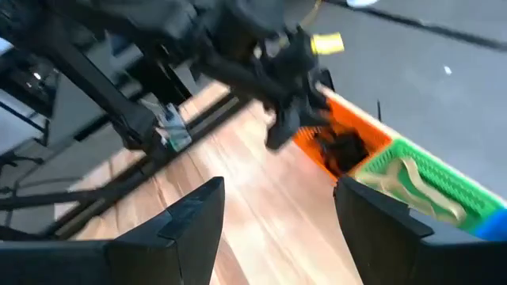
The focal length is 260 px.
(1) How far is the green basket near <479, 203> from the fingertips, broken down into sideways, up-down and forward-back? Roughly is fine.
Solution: 270mm right; 129mm down; 183mm forward
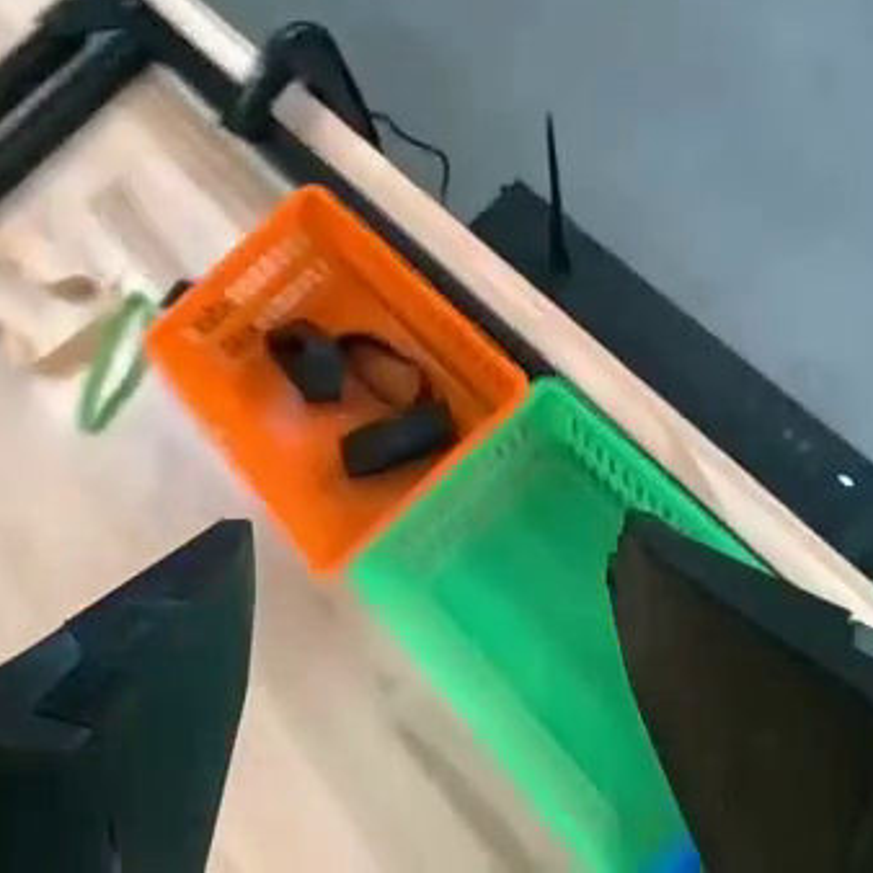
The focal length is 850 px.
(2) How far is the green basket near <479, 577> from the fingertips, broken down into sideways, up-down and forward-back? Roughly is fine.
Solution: 39mm right; 142mm down; 225mm forward
